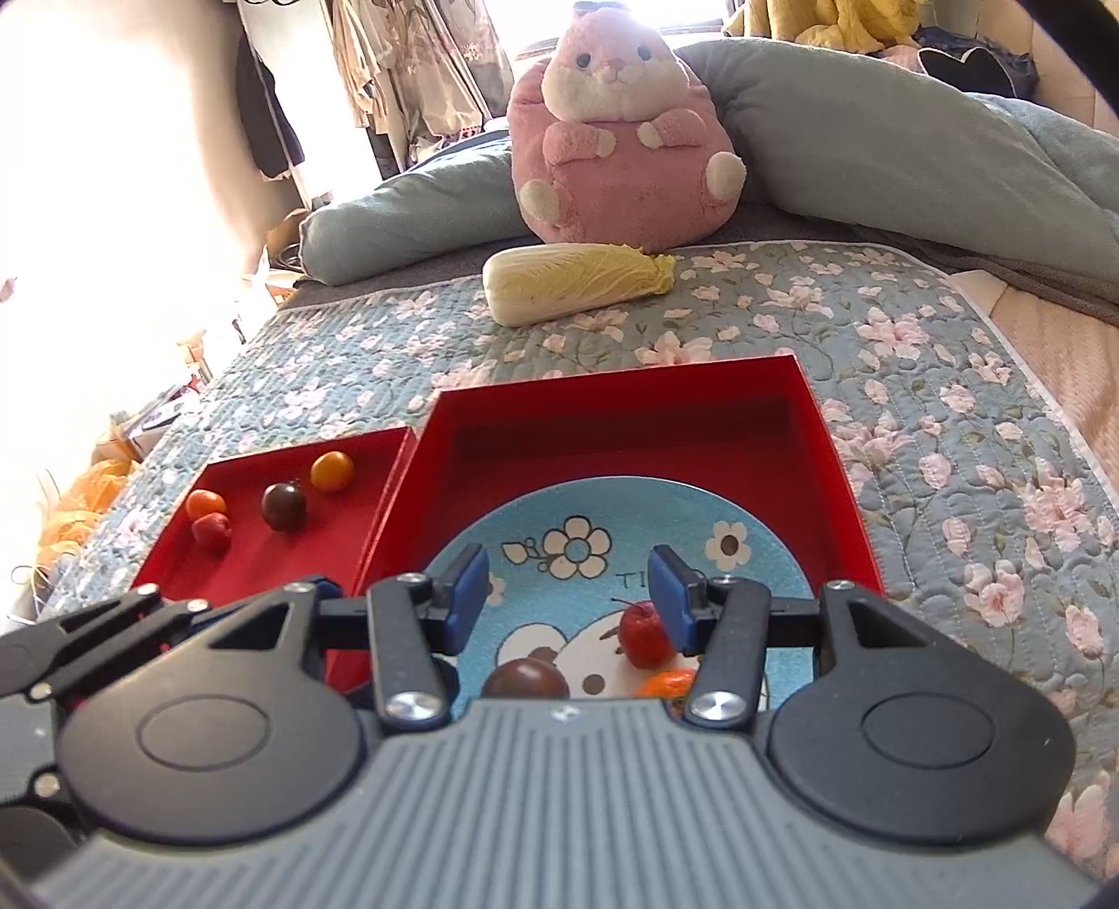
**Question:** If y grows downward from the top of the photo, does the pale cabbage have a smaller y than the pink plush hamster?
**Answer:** no

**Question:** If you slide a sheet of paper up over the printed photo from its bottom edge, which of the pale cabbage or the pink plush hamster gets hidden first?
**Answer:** the pale cabbage

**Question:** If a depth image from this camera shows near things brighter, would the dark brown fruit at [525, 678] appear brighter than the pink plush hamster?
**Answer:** yes

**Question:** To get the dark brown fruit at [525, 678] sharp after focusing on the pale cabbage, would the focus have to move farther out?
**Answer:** no

